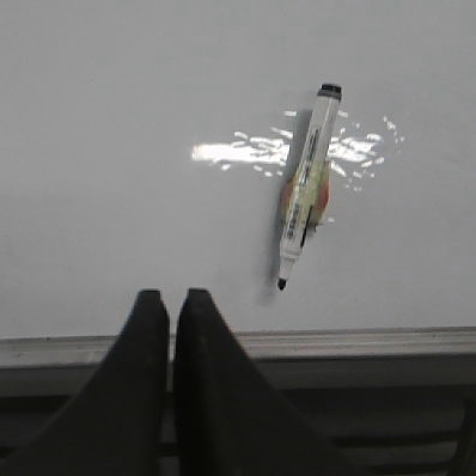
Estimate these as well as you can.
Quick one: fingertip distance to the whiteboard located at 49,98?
about 11.8 in
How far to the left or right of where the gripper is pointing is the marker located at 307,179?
3.5 in right
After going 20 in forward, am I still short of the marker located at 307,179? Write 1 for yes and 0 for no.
0
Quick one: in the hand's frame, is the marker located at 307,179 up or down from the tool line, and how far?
2.6 in down
